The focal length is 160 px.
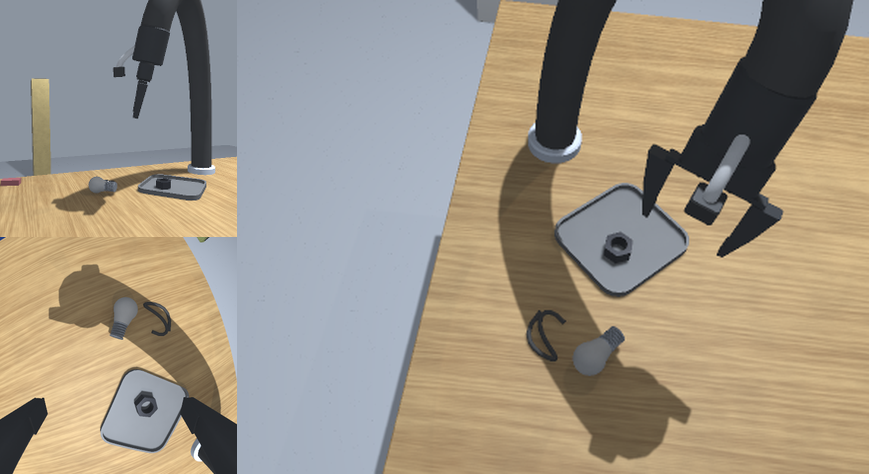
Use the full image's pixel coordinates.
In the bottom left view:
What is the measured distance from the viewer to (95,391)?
0.972ft

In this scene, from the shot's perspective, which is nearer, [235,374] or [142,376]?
[142,376]

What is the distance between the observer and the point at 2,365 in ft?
0.871

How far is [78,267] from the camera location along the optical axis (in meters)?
0.277

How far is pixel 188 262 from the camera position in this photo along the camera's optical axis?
1.018 feet

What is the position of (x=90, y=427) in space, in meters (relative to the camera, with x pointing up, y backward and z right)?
(-0.145, -0.299, -0.057)

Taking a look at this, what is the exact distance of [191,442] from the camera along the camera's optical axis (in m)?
0.339

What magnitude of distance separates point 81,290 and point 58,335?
0.096m

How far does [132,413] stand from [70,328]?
20.4 cm

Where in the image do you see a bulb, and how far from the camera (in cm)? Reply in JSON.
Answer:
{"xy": [123, 316], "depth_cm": 25.9}

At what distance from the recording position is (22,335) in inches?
10.61

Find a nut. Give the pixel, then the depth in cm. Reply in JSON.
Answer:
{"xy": [148, 410], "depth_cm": 30.1}

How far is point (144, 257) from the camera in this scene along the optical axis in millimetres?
295

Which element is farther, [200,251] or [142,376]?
[200,251]

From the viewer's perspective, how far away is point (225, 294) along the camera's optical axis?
1.266 m

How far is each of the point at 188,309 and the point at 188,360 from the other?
4.35 inches

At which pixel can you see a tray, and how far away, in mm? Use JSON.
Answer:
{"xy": [136, 427], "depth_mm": 310}

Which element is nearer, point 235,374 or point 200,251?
point 235,374

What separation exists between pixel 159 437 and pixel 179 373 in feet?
0.490

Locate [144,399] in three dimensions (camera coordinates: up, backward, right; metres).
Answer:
(-0.080, -0.287, 0.049)
